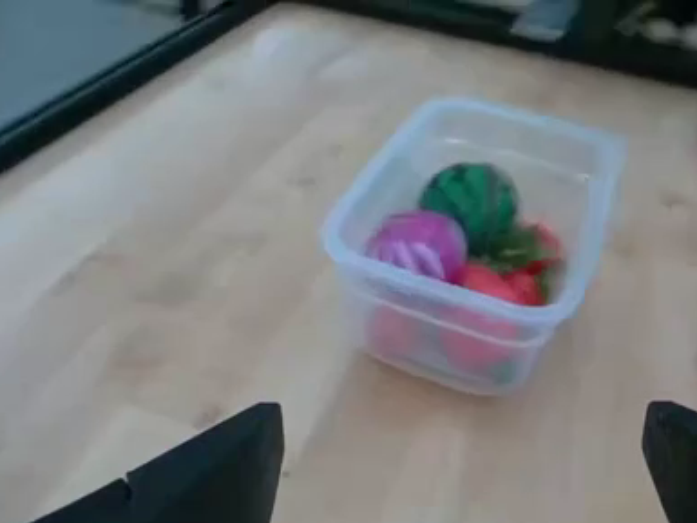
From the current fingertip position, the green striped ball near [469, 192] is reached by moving 0.020 meters right, 0.015 meters up and 0.250 meters forward.
